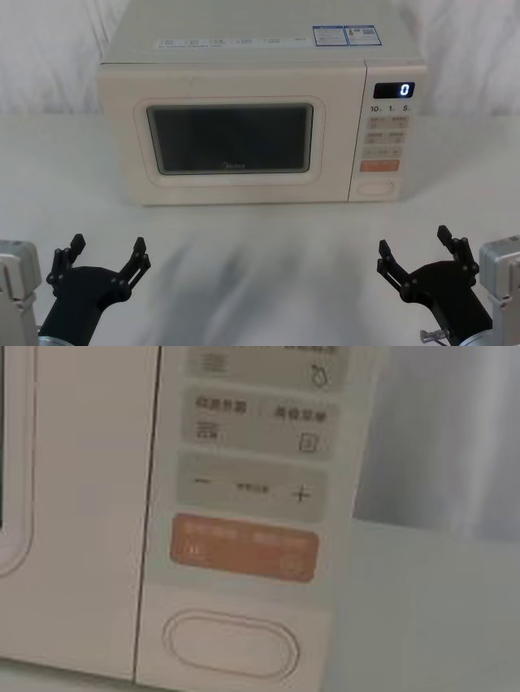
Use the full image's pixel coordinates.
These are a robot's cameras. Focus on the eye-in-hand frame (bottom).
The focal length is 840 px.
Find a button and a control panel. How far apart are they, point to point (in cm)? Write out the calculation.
Button: at (232, 646), depth ≈ 35.5 cm
Control panel: at (272, 402), depth ≈ 31.3 cm
Offset in the image plane ≈ 10.0 cm
Depth offset = 35.5 - 31.3 = 4.2 cm
Straight-line distance = √(offset in the image plane² + depth offset²) = √(10.0² + 4.2²) = 10.8 cm
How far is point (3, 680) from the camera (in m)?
0.388
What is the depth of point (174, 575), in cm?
34.8
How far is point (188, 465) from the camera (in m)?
0.329
